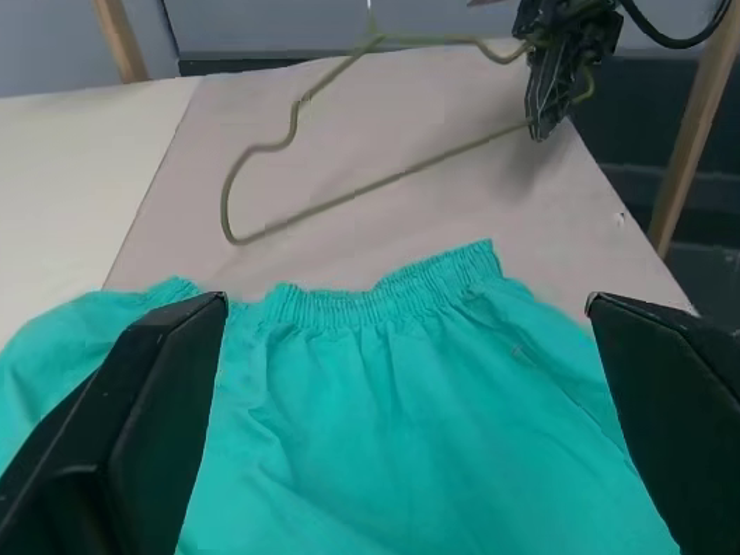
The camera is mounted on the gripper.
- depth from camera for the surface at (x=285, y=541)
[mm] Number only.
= 228
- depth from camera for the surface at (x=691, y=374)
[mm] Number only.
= 75
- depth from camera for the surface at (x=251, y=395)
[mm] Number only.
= 276
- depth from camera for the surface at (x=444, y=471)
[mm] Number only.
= 254
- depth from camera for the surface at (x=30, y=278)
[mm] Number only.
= 400
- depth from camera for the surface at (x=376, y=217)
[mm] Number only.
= 420
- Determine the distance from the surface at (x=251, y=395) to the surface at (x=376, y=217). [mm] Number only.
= 189
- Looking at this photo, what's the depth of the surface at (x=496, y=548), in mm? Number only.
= 227
